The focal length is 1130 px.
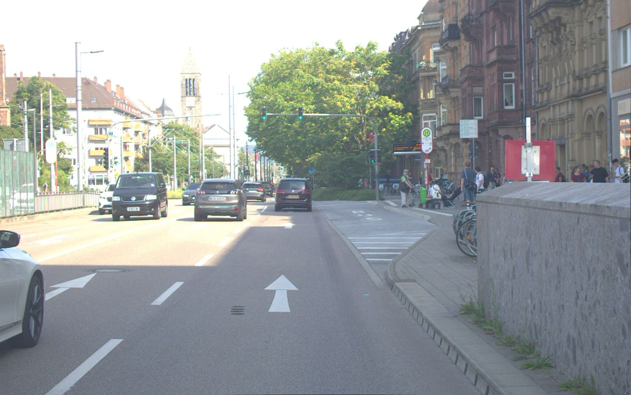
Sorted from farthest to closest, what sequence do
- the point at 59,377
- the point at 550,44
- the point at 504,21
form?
the point at 504,21 > the point at 550,44 > the point at 59,377

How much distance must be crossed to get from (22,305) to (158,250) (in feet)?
47.4

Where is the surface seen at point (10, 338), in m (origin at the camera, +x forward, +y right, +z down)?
(9.16, -2.47, 1.17)

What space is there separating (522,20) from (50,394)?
196ft

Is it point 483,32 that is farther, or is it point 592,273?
point 483,32

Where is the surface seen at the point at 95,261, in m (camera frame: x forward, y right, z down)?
(20.77, -4.02, 1.24)

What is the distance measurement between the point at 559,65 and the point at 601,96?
8.79 meters

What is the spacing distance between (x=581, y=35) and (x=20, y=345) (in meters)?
45.0

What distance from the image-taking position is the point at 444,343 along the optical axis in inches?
424

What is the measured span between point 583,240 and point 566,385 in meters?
1.06

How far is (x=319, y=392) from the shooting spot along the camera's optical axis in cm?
844

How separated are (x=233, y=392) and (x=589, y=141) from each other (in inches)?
1748

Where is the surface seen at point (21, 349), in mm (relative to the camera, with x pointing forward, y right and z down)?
(9488, -2461, 1300)

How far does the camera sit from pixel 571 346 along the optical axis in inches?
316

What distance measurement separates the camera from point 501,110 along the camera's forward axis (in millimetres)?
66493

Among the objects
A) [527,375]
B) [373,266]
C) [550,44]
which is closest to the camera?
[527,375]

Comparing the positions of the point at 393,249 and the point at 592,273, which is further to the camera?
the point at 393,249

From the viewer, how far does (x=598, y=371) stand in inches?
289

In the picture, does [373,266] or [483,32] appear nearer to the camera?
[373,266]

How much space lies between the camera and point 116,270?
1907 cm

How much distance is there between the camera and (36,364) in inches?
372

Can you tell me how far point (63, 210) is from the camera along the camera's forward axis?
52681 mm

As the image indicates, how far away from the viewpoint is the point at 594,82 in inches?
1968
